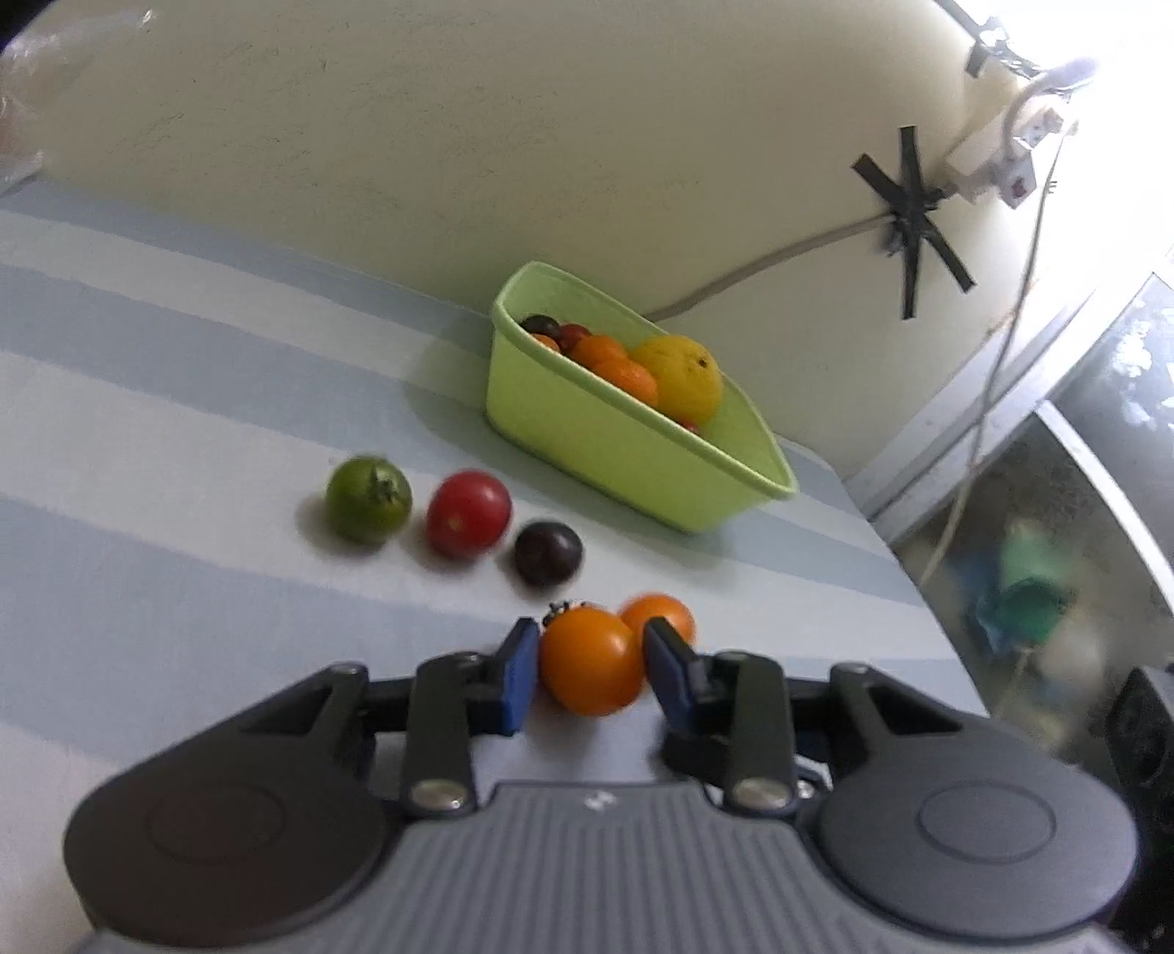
Scanning the image like a line of Arabic text, which would you come to first, the green tomato @ column 367, row 499 or the orange tomato @ column 591, row 664?
Answer:
the orange tomato
After turning the picture upside down, would the power strip end up nearer the top edge than the green tomato @ column 367, row 499?
Answer:
no
From the camera's view, which side of the red tomato @ column 468, row 514 should you push, left or right, to slide it toward the power strip?
Answer:
left
If the power strip is handed over to where the green tomato @ column 367, row 499 sits, which way does it travel in the image, right or left?
Answer:
left
From the camera's view, the red tomato @ column 468, row 514 is not on which side of the yellow citrus: left or right?
Answer:
right
